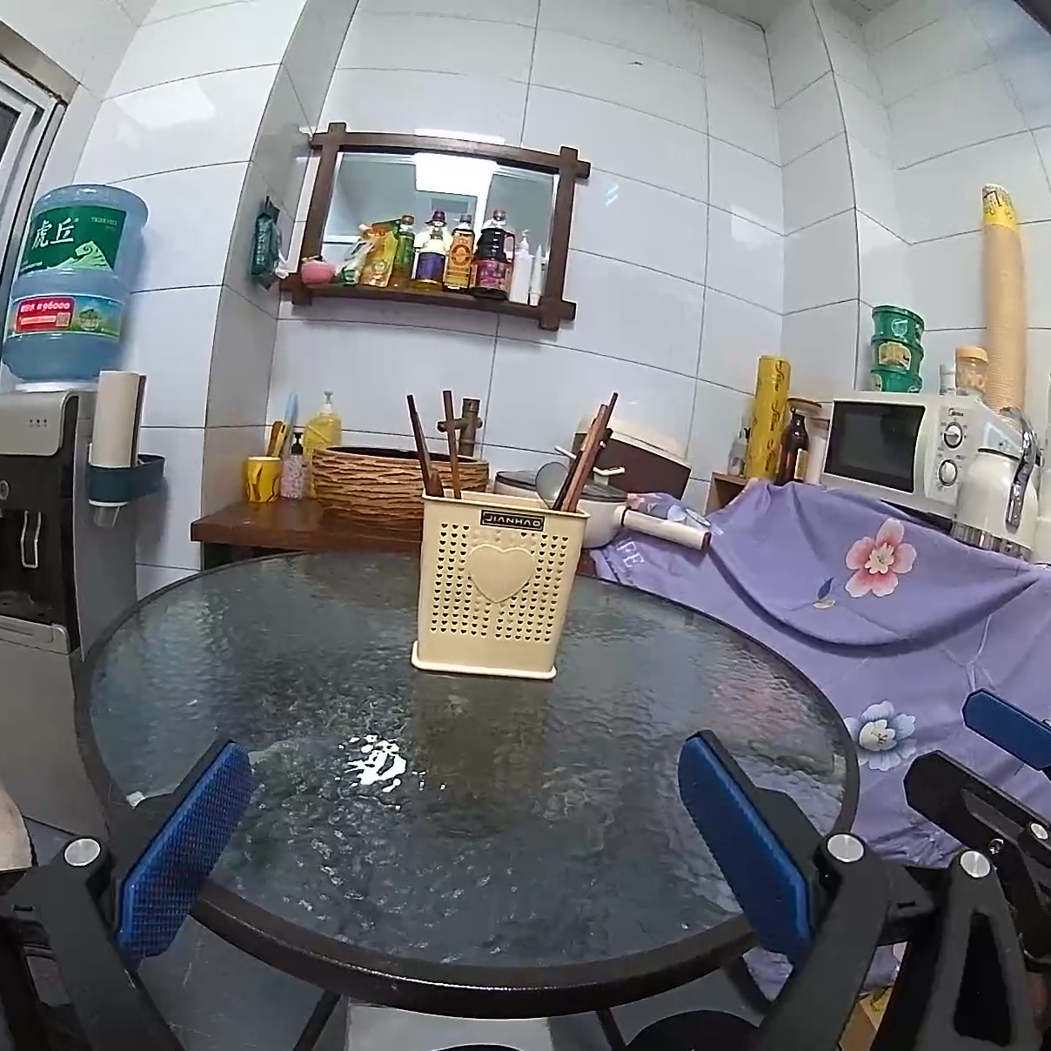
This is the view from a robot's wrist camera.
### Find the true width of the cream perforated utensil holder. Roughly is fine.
The real width of the cream perforated utensil holder is roughly 5 inches.

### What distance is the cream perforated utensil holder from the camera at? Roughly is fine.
From the look of it, the cream perforated utensil holder is 18 inches from the camera.

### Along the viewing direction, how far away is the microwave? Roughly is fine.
From the lens, the microwave is about 31 inches away.

